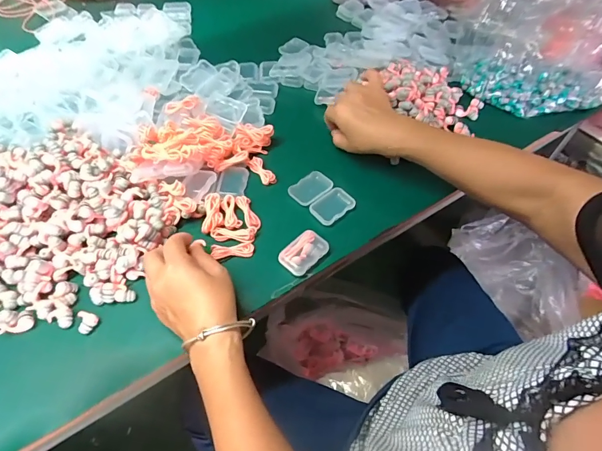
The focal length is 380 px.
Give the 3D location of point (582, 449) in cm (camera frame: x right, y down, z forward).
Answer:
(15.2, 12.1, 20.3)

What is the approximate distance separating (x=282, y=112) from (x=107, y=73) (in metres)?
0.274

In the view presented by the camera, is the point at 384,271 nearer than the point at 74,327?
No

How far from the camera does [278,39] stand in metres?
0.855

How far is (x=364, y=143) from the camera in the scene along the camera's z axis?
0.472m

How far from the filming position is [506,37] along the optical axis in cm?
66.5

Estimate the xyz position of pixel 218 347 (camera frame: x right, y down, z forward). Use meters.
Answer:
(-0.072, 0.106, 0.328)

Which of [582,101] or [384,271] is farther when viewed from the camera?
[384,271]

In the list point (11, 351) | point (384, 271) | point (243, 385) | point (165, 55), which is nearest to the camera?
point (243, 385)

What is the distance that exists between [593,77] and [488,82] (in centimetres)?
17.9

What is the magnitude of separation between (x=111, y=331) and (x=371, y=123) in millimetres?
373

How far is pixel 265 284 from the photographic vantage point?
1.364ft

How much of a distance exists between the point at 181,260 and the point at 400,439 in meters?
0.252

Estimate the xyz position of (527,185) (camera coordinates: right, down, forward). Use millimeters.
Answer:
(248, -44, 411)

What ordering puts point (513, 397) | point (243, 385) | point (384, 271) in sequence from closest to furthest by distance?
1. point (513, 397)
2. point (243, 385)
3. point (384, 271)

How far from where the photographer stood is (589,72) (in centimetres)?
62.9

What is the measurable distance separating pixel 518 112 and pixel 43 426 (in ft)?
2.393

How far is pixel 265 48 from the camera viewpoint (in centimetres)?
86.7

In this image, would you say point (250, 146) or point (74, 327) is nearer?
point (74, 327)

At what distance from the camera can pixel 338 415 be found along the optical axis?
0.478 m

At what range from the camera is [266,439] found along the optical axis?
30.2 cm

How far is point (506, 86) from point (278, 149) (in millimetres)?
387

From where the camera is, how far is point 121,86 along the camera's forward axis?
535 mm
